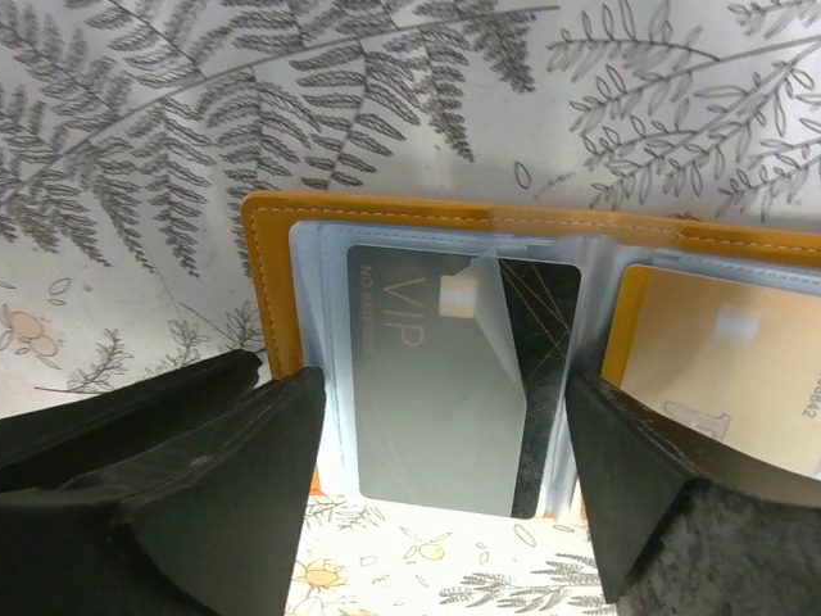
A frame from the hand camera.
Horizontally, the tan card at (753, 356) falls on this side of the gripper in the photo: right
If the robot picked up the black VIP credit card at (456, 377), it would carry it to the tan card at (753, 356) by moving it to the right in the frame.
